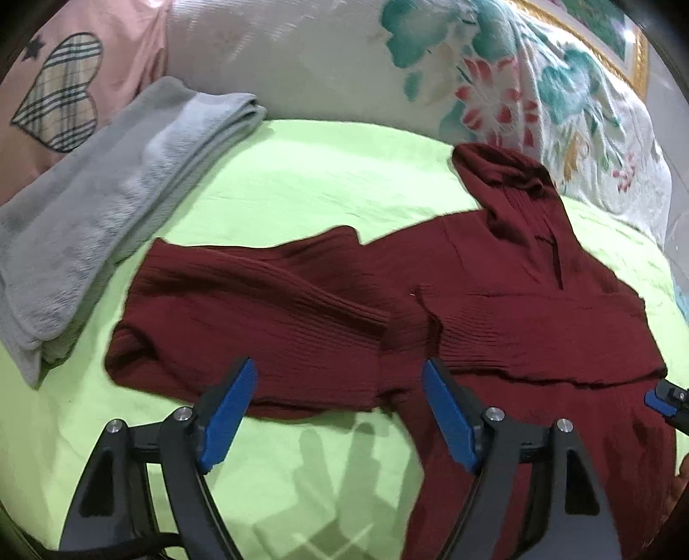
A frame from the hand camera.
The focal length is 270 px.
Q: What distance is the dark red ribbed sweater at (495, 310) from the camera at in centimetres? Return JSON.
A: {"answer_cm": 21}
Q: Along the optical axis, what's the offset from pixel (373, 420) to the lime green bed sheet at (302, 190) in centimetres? Return JSON.
A: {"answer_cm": 14}
Q: Say whether pixel (287, 295) is located less than 8.9 centimeters from the camera that shot this. Return JSON.
A: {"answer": false}
Q: Distance from camera: which is greater, pixel (426, 297) or pixel (237, 352)? Return JSON.
A: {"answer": "pixel (426, 297)"}
